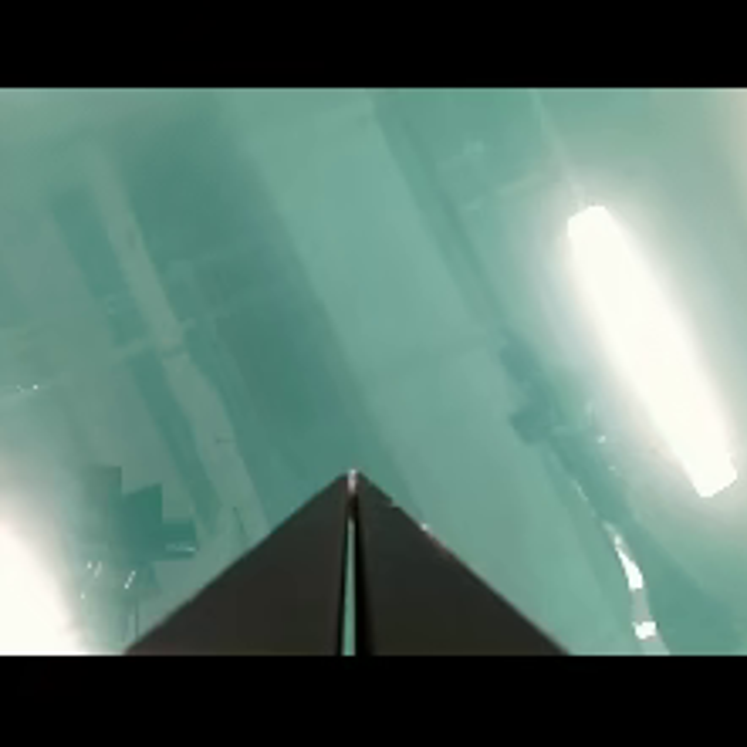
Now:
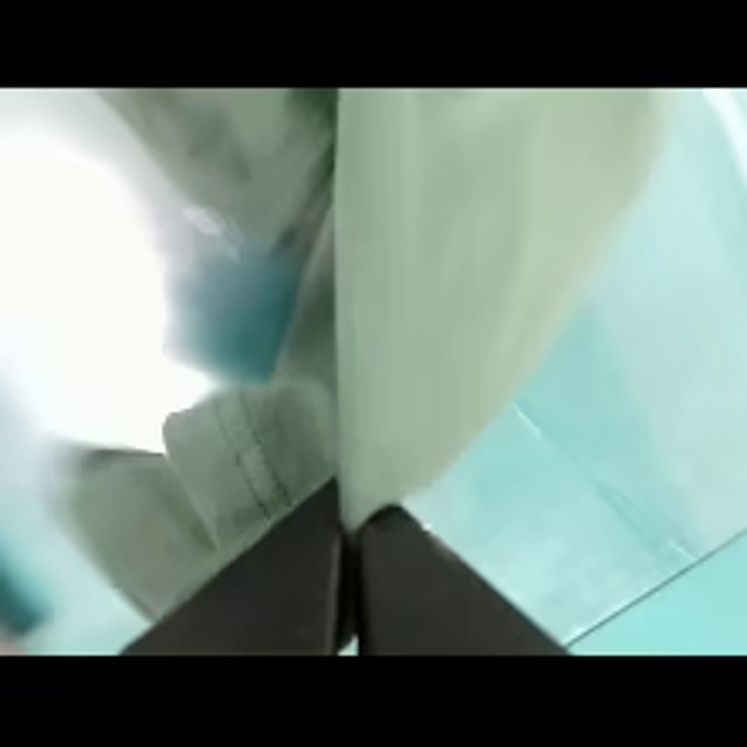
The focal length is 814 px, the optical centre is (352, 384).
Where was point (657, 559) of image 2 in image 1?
out of view
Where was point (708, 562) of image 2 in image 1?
out of view
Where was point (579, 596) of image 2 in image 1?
out of view
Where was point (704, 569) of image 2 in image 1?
out of view
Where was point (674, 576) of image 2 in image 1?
out of view
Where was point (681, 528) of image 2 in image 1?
out of view
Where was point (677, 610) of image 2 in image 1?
out of view
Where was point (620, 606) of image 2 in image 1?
out of view
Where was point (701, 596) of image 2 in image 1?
out of view
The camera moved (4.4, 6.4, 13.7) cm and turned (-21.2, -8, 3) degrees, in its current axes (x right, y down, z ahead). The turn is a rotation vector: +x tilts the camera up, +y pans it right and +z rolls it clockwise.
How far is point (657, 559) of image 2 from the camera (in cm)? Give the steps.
In image 1: out of view, so can't triangulate
Estimated depth ≈ 42.1 cm
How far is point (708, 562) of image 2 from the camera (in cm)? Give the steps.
In image 1: out of view, so can't triangulate
Estimated depth ≈ 42.4 cm
